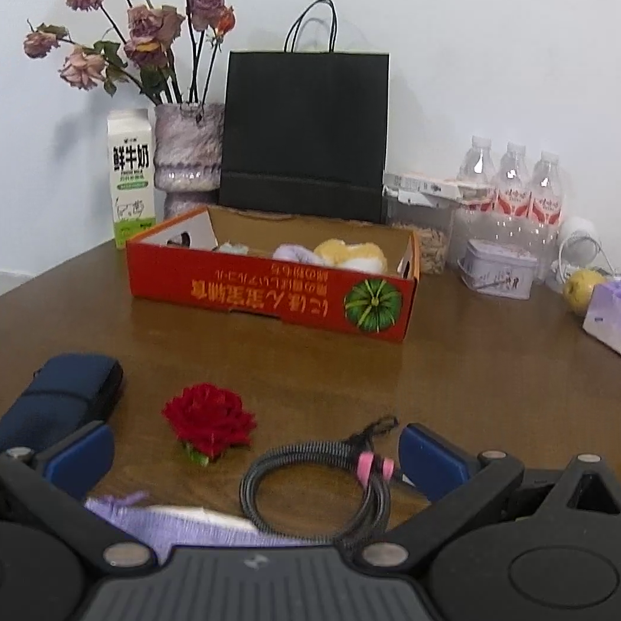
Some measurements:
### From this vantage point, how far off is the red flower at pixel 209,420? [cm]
Roughly 28.1 cm.

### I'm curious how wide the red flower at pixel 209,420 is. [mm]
Somewhere near 51 mm.

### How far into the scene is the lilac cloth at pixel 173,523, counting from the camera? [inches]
Roughly 8.4 in from the viewpoint.

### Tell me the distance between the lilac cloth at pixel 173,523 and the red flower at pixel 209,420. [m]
Roughly 0.082 m in a straight line.

